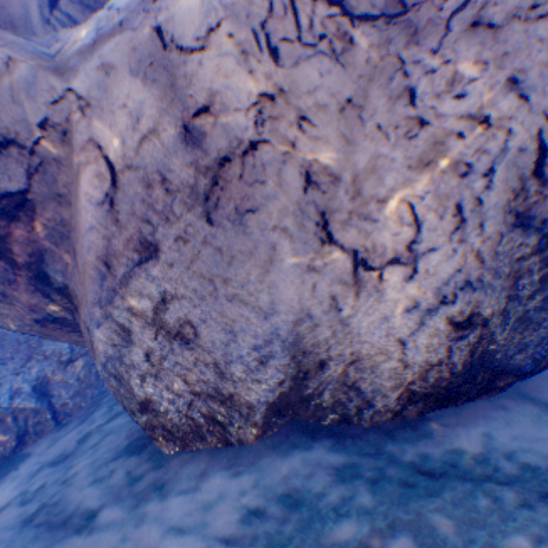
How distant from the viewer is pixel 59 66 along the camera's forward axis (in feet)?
12.4

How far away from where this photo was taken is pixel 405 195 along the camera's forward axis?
3323 millimetres

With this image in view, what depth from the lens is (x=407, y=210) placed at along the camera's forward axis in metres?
3.29

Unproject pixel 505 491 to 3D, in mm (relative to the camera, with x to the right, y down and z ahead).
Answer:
(1153, 1130, 2874)

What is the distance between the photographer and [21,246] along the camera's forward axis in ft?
13.1

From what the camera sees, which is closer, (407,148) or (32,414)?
(407,148)

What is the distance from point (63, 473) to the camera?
3.79 metres

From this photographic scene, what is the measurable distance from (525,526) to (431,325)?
3.56ft

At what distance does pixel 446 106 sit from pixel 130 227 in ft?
6.39

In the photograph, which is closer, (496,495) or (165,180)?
(496,495)

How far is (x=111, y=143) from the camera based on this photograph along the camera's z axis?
11.3 ft

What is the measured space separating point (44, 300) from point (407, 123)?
9.24 ft

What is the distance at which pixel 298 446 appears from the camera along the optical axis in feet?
10.4

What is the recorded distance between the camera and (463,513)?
2.73 metres

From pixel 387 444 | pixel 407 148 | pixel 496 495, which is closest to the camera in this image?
pixel 496 495

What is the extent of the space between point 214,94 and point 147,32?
0.58 meters

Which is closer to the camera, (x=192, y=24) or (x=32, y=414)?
(x=192, y=24)

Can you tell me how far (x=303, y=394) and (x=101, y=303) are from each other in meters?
1.41

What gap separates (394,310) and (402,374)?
366 millimetres

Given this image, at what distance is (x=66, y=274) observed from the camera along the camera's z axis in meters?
3.97

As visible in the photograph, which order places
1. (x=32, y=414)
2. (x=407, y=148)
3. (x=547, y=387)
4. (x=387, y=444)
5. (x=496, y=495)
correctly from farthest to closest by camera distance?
1. (x=32, y=414)
2. (x=547, y=387)
3. (x=407, y=148)
4. (x=387, y=444)
5. (x=496, y=495)

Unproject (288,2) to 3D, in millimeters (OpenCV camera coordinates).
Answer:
(39, -1527, 3418)

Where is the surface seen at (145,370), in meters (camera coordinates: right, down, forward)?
(-0.82, 0.62, 3.28)
